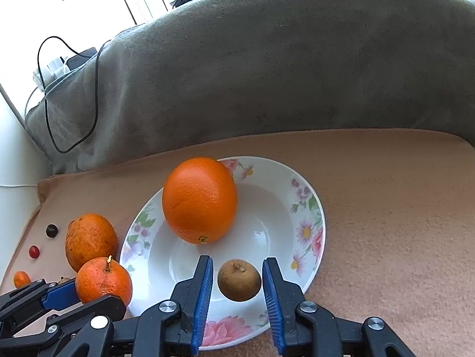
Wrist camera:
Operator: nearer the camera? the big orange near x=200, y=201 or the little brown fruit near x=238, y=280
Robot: It's the little brown fruit.
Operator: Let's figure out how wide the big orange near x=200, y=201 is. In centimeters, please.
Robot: That'd be about 6.3 cm.
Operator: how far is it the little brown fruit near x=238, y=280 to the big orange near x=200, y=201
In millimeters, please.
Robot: roughly 76 mm
